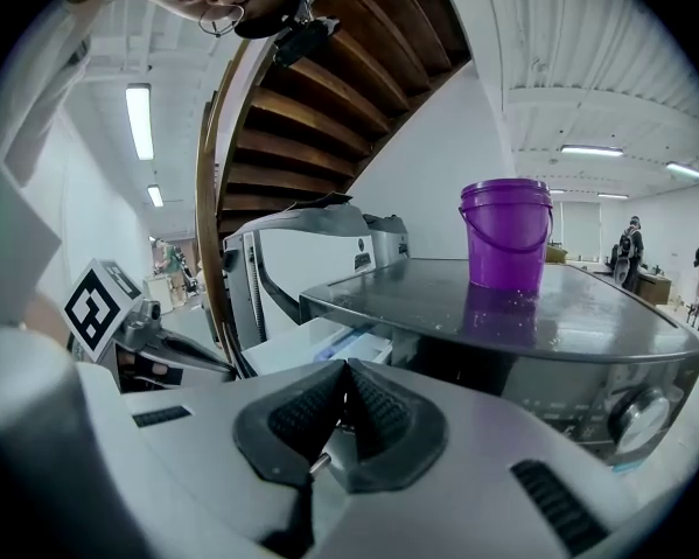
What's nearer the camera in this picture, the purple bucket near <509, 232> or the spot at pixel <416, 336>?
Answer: spot at pixel <416, 336>
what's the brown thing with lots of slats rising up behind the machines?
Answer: it's a wooden staircase seen from below.
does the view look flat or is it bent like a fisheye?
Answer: bent, like a fisheye
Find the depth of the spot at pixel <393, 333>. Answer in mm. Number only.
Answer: 181
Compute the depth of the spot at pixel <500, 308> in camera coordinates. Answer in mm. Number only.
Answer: 172
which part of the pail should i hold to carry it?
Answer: handle
